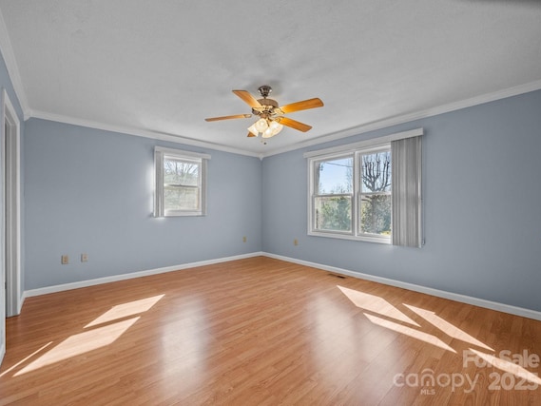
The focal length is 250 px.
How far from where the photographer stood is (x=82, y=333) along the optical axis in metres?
2.25

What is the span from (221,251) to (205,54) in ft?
12.9

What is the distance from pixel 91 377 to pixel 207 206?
3.52 m

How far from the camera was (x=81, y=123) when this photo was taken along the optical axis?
11.5ft

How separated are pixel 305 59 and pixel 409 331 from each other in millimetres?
2665

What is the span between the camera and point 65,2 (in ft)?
4.92

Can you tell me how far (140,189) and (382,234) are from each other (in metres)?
4.01

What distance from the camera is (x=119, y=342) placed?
6.93 feet

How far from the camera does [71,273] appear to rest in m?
3.44

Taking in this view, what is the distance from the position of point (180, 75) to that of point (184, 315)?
8.14 feet

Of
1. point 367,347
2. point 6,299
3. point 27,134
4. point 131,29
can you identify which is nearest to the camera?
point 131,29

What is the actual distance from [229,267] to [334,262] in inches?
76.7

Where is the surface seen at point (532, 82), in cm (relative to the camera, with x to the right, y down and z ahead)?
(270, -125, 274)

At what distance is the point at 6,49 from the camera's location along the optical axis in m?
1.87

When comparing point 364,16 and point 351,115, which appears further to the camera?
point 351,115

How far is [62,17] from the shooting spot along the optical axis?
1.62 metres

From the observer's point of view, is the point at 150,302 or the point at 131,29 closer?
the point at 131,29

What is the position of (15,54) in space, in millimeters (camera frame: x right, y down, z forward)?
(-2156, -1254, 1991)

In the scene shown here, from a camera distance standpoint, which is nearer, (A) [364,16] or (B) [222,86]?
(A) [364,16]

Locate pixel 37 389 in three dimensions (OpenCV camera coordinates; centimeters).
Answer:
(-151, 121, 154)

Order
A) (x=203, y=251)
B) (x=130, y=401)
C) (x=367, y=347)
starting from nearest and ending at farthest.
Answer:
(x=130, y=401) < (x=367, y=347) < (x=203, y=251)

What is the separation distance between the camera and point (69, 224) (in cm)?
343

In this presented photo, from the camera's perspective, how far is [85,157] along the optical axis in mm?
3562
